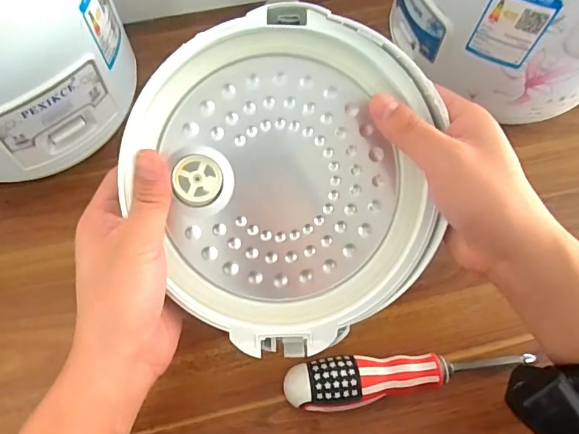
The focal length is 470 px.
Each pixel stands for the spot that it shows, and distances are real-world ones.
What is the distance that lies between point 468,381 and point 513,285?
11.7 centimetres

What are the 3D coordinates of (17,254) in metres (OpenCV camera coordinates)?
(-0.238, 0.033, 0.400)

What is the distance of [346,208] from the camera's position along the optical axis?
0.315 meters

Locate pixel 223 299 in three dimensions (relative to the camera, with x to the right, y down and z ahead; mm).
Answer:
(-43, 54, 304)

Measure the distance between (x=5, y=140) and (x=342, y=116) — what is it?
0.837ft

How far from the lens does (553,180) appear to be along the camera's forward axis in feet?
1.498

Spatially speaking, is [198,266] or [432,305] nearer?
[198,266]

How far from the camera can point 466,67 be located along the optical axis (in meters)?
0.401

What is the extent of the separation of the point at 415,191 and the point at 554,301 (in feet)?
0.335

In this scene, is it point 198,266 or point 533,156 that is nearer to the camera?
point 198,266

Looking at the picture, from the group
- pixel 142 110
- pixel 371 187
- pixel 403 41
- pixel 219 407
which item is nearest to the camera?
pixel 142 110

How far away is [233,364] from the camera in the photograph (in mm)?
360

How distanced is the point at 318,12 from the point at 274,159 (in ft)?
0.312

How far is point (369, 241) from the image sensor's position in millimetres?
316

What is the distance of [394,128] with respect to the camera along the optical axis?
0.283 m

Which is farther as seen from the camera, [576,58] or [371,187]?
[576,58]

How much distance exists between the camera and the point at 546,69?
37.4cm

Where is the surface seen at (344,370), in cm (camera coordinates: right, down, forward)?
(3.8, 10.6, 32.7)

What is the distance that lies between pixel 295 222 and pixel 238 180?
4.7cm

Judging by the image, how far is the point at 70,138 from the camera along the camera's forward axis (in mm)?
387

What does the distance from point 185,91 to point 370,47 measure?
12.0 cm

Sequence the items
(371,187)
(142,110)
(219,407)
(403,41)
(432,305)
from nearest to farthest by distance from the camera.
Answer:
(142,110) < (371,187) < (219,407) < (432,305) < (403,41)

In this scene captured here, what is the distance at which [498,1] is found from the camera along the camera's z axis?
0.340 metres
